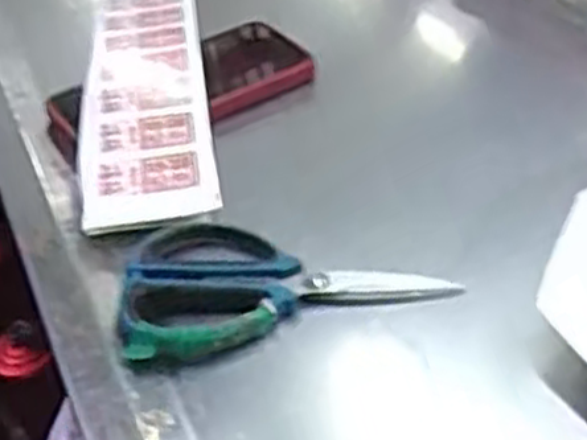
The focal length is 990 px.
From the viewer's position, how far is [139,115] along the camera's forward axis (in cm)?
63.2

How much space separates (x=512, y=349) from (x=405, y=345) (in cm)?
5.1

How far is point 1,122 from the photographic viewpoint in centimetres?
78.1

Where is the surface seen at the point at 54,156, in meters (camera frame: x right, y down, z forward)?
(-0.149, -0.040, 0.623)

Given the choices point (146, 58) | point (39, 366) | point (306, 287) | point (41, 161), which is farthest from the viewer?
point (39, 366)

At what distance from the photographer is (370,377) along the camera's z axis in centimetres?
45.7

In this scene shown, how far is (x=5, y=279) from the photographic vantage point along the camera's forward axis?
46.22 inches

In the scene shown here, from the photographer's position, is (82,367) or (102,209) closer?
(82,367)

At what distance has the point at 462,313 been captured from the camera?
1.572 feet

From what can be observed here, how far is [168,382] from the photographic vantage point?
46.4cm

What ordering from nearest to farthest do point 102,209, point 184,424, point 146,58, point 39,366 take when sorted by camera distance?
1. point 184,424
2. point 102,209
3. point 146,58
4. point 39,366

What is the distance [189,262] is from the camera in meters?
0.52

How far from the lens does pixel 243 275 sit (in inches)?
19.86

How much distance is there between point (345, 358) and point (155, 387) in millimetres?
89

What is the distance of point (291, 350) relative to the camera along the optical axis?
47.6cm

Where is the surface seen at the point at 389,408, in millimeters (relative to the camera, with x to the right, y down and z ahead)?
(43, 85, 445)

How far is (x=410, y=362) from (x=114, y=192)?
0.672 ft

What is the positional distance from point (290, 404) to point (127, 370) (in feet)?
0.26

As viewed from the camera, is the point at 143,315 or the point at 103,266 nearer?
the point at 143,315

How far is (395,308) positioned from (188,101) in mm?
227

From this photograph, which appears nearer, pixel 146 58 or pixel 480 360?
pixel 480 360

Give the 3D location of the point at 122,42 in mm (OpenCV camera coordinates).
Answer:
(-125, -129, 726)

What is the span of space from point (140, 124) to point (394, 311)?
224mm
